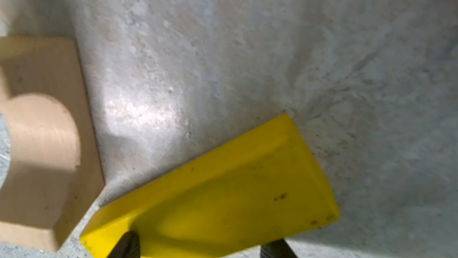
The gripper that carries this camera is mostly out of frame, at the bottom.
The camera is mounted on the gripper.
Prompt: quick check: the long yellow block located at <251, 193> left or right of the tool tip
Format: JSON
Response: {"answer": "right"}

